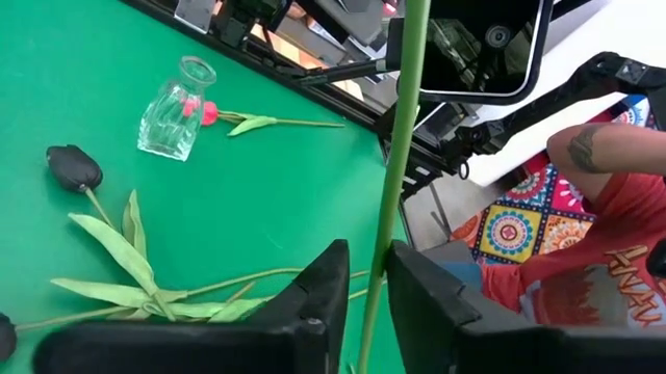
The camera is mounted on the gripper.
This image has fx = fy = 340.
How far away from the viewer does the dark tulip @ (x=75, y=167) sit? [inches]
11.3 inches.
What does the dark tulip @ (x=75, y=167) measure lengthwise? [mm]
48 millimetres.
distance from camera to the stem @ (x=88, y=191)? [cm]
29.2 centimetres.
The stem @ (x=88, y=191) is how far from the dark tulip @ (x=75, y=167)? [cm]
2.3 centimetres.
